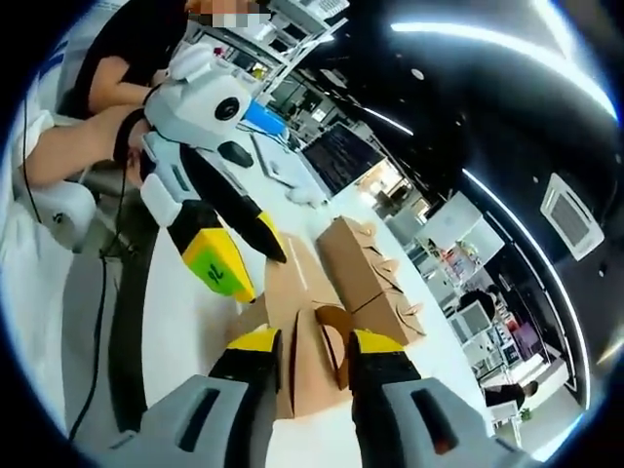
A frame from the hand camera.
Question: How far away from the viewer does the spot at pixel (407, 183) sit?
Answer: Estimated at 489.5 cm.

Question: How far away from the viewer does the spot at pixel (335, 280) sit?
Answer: Estimated at 38.8 cm.

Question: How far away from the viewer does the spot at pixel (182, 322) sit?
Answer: Estimated at 15.2 cm.

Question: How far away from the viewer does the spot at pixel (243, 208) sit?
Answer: Estimated at 17.0 cm.

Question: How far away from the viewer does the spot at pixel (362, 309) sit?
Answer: Estimated at 32.6 cm.

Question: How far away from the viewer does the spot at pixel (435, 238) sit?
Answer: Estimated at 446.1 cm.

